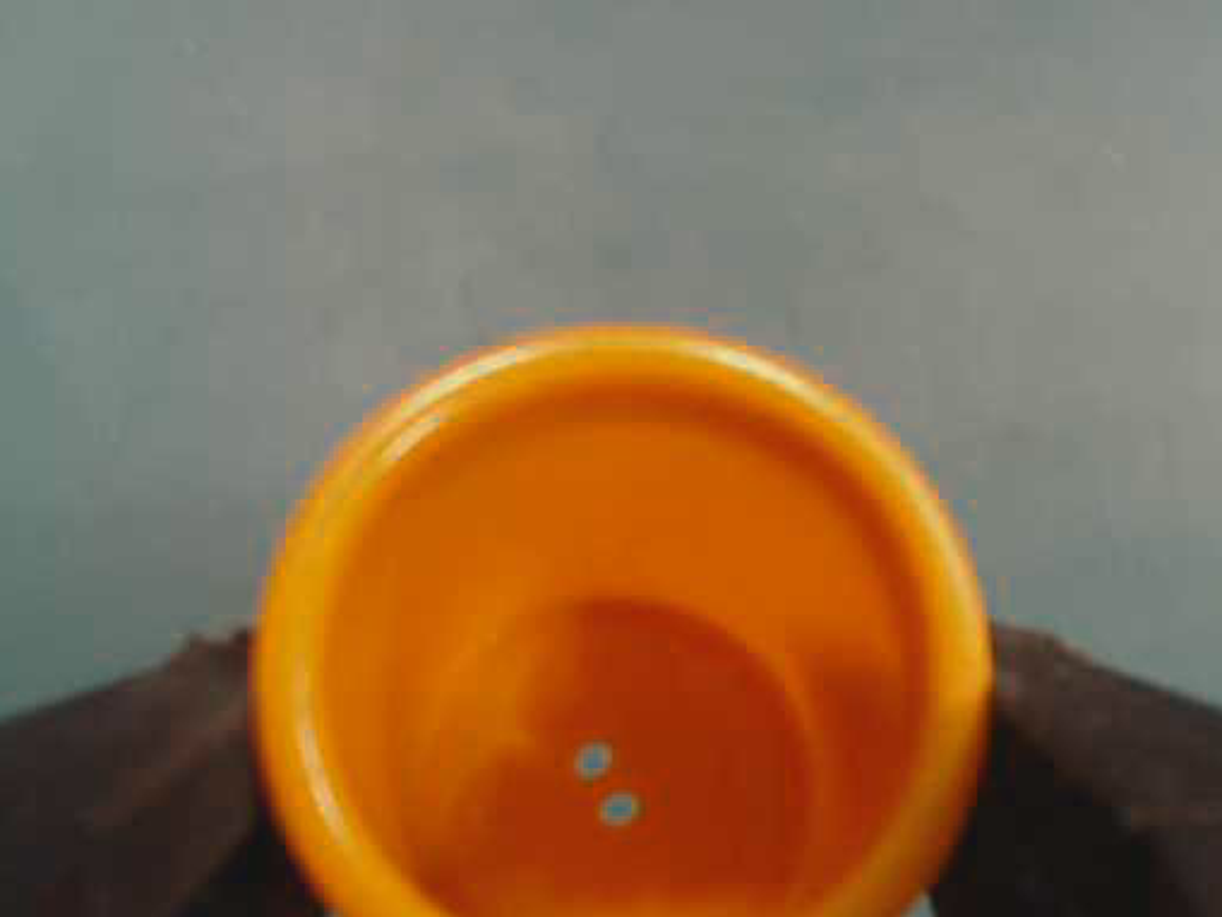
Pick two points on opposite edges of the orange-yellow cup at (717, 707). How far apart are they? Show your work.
Physical size ≈ 5.4 cm
Edges: (265, 605), (974, 766)
Size in the image = √((974 - 265)² + (766 - 605)²) = 727 px
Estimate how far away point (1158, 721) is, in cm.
10.2
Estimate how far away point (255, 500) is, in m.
0.23
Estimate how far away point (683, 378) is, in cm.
12.7
